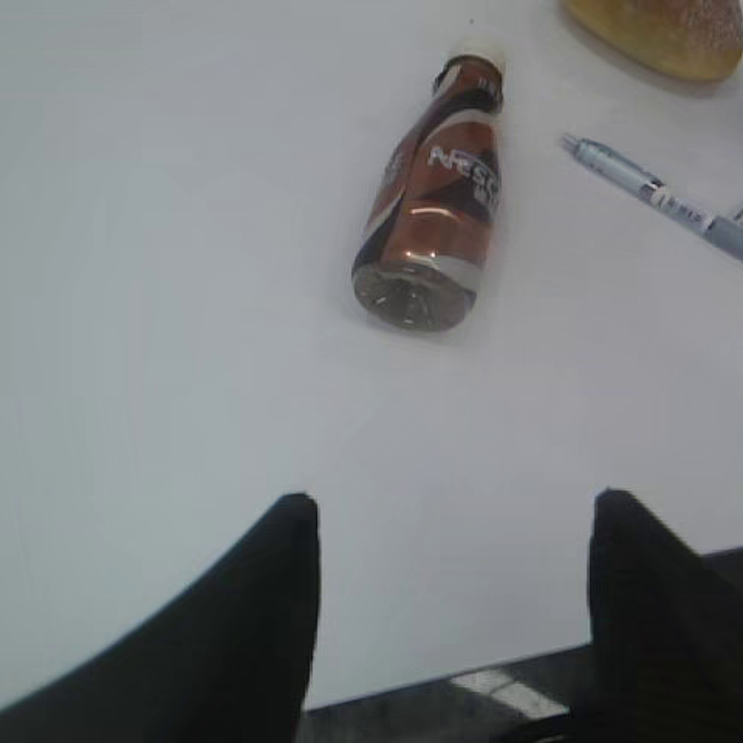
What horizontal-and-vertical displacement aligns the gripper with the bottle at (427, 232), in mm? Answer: Roughly 9 mm left and 0 mm up.
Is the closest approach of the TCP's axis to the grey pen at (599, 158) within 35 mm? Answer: No
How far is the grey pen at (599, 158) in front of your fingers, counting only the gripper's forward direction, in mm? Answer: 324 mm in the pointing direction.
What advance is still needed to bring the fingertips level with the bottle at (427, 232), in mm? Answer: 223 mm along the approach axis.
